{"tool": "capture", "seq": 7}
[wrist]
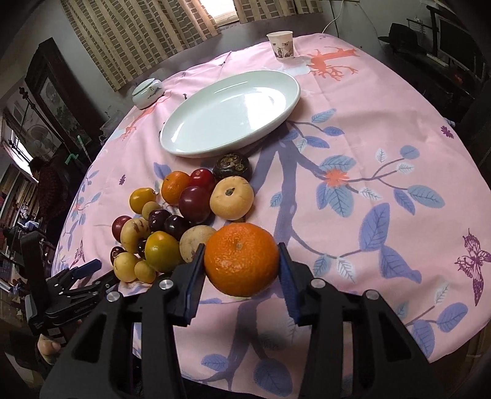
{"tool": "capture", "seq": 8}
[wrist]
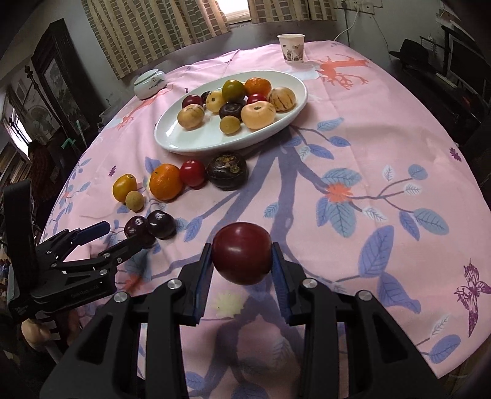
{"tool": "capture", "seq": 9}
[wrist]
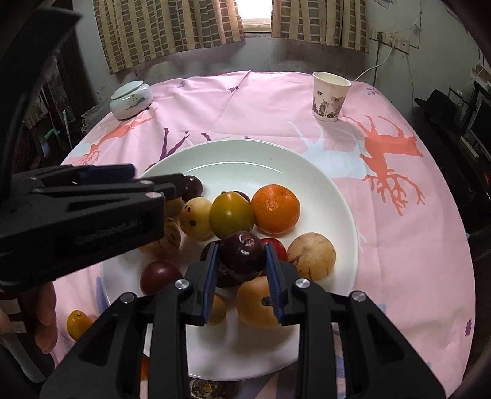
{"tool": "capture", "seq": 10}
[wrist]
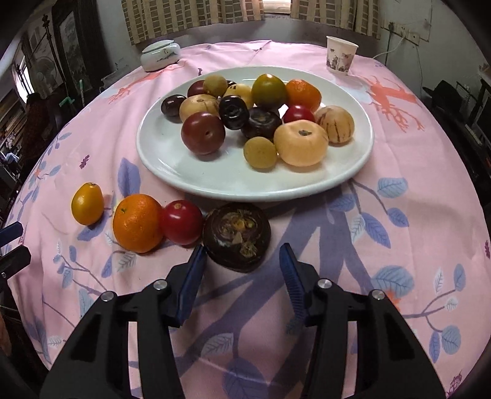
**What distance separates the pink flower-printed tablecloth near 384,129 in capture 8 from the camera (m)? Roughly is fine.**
Roughly 0.18 metres.

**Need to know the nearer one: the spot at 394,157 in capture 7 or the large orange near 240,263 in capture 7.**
Closer: the large orange near 240,263 in capture 7

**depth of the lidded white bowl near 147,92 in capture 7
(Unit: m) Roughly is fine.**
Approximately 0.55 metres.

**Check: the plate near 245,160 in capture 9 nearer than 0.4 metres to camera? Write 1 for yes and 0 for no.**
1

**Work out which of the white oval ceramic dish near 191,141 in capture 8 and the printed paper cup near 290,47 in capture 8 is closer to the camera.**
The white oval ceramic dish, I think.

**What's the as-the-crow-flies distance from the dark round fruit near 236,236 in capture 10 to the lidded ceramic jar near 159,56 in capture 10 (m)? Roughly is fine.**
Roughly 0.59 metres in a straight line.

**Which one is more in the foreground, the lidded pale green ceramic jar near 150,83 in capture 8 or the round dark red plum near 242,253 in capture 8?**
Closer: the round dark red plum

